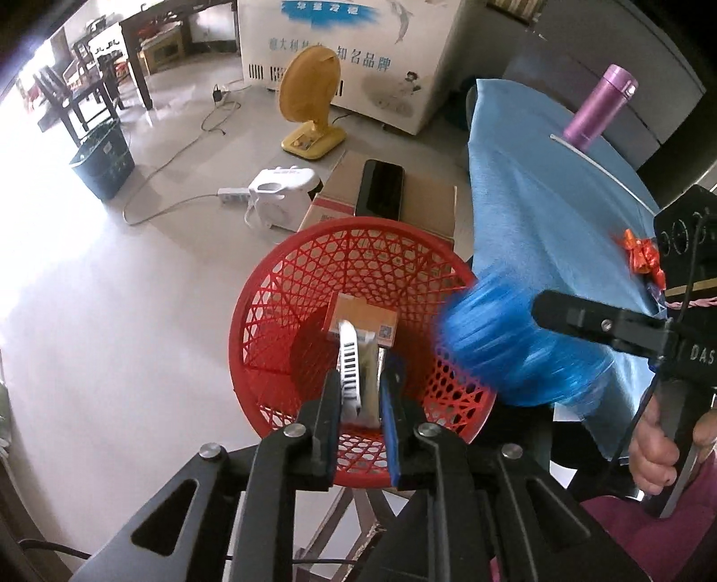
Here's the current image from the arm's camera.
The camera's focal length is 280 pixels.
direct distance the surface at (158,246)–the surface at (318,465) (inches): 40.0
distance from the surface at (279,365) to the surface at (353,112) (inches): 49.3
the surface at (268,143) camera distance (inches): 38.0
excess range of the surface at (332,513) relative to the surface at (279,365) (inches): 9.9
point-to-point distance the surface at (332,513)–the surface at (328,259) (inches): 23.8
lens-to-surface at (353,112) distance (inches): 41.9
